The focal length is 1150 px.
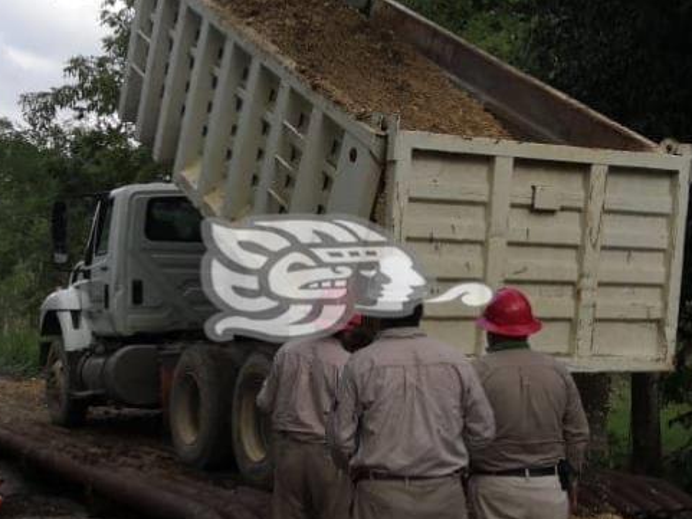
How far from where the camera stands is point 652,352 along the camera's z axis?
740 cm

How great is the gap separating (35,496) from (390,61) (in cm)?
469

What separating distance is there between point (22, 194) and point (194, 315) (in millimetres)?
14862

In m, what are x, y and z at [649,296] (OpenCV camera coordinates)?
(1.96, 0.24, 7.38)

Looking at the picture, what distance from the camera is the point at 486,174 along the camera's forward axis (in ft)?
22.3

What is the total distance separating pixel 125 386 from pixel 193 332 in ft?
2.56

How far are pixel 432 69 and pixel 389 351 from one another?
4.71 meters

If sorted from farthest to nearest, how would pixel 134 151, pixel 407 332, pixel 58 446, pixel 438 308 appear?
1. pixel 134 151
2. pixel 58 446
3. pixel 438 308
4. pixel 407 332

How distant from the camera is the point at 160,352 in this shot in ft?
33.7

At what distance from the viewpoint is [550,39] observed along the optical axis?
11.2m

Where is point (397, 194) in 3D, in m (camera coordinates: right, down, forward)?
(0.29, -0.36, 6.46)

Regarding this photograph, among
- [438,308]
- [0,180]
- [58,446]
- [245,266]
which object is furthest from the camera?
[0,180]

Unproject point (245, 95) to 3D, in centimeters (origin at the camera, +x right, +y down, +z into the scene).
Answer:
(-71, -115, 808)

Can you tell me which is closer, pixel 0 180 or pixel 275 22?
pixel 275 22

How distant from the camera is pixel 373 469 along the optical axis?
4434 mm

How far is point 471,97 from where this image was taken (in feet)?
27.8

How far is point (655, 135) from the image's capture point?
10.0 m

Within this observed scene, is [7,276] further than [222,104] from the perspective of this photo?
Yes

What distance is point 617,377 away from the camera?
15.9m

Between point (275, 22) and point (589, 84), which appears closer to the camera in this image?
point (275, 22)

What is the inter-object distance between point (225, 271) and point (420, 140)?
2594 mm

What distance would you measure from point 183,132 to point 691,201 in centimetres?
427

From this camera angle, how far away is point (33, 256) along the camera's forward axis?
78.8 ft
